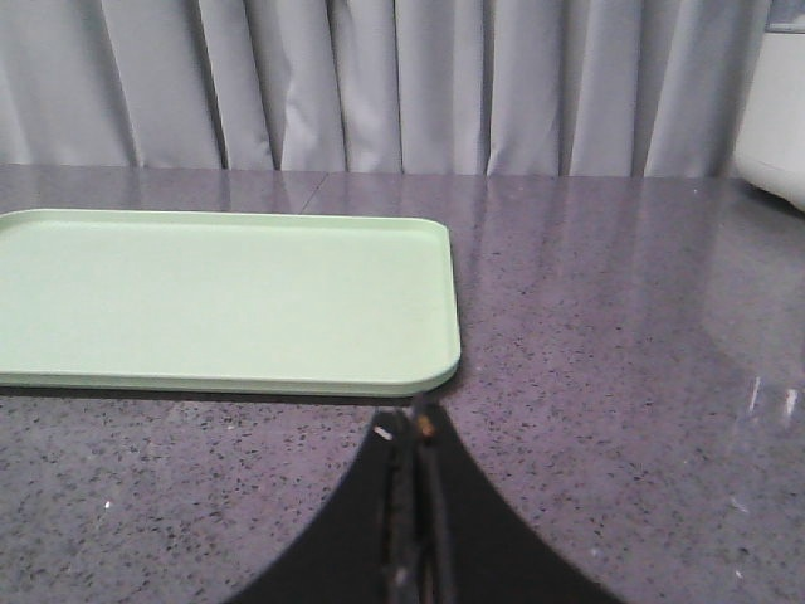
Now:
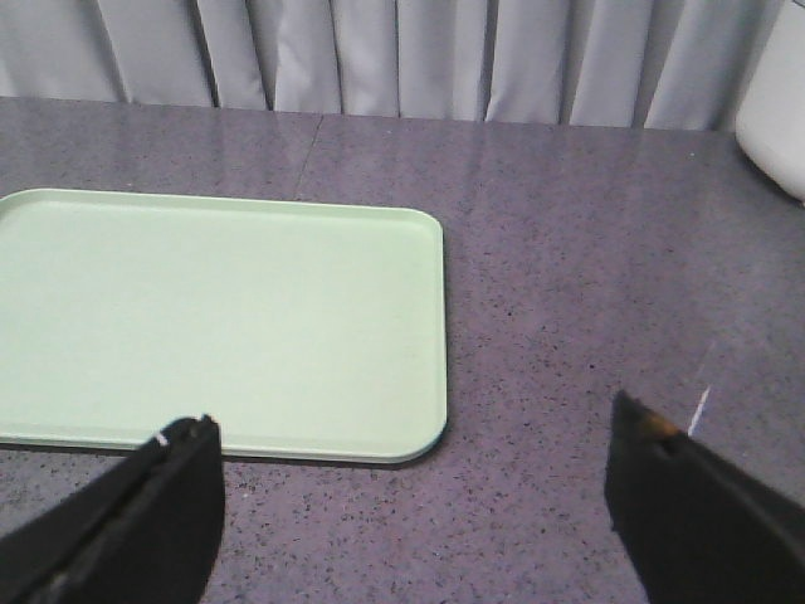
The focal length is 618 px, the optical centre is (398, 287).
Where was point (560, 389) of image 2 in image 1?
[585, 345]
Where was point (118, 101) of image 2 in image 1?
[130, 165]
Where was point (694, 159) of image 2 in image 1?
[698, 194]
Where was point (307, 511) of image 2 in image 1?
[302, 440]
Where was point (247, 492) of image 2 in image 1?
[231, 425]
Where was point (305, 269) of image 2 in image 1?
[306, 264]
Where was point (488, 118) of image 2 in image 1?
[489, 172]
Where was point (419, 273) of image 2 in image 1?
[426, 265]
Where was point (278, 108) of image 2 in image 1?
[285, 168]
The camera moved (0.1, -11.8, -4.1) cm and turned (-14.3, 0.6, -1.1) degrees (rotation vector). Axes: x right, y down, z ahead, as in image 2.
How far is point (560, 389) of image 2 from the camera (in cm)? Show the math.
Match in image 1: (585, 345)
Lens distortion: small
Corrected for the turn = (585, 345) rotated by (14.3, -0.6, 1.1) degrees = (580, 193)
Disparity in y = 193 - 389 = -196 px
Pixels from centre = 193 - 287 = -94 px
Depth = (focal length * move down - pixels from centre * move ahead) / disparity = (618 * (-11.8) - (-94) * (-4.1)) / (-196) = (-7292.4 - 385.4) / (-196) = -7677.8 / (-196) = 39.2 cm
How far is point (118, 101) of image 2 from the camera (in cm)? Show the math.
Match in image 1: (130, 165)
Lens distortion: small
Corrected for the turn = (130, 165) rotated by (14.3, -0.6, 1.1) degrees = (102, -14)
Disparity in y = -14 - 101 = -115 px
Pixels from centre = -14 - 287 = -301 px
Depth = (focal length * move down - pixels from centre * move ahead) / disparity = (618 * (-11.8) - (-301) * (-4.1)) / (-115) = (-7292.4 - 1234.1) / (-115) = -8526.5 / (-115) = 74.1 cm
